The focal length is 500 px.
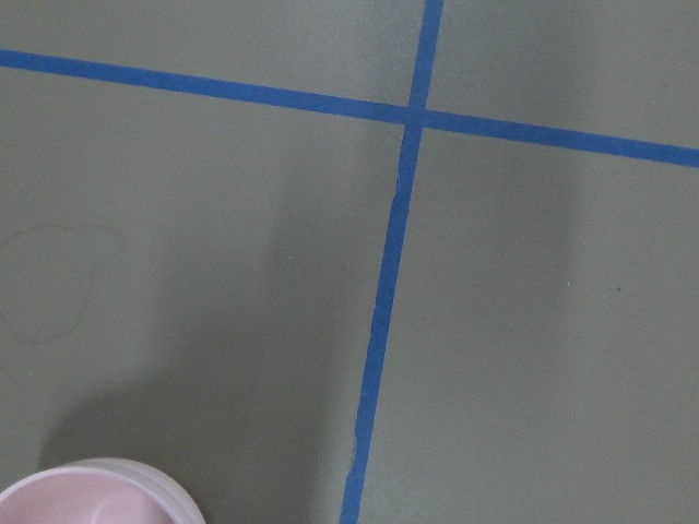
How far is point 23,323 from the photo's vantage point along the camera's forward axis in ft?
0.96

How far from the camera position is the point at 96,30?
0.963ft

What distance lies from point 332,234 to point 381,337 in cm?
6.5

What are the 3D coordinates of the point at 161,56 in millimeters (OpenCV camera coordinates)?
(-109, -118, 292)

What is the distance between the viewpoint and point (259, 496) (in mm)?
284

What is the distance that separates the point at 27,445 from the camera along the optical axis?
0.29 metres

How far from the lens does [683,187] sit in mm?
279

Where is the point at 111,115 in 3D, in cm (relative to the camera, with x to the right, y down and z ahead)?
(-13.8, -8.4, 29.3)

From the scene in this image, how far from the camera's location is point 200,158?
29.0 cm

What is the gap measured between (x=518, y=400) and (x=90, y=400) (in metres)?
0.24

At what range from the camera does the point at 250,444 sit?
0.28m

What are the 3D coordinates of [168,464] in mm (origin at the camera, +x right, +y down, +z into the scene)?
(-103, 117, 287)

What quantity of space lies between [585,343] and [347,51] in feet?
0.69

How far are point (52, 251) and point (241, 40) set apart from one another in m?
0.16

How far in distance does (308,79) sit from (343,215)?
8.1 cm

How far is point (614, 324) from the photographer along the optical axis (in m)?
0.28

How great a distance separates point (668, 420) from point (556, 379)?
0.07 metres

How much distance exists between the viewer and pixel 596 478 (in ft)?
0.91
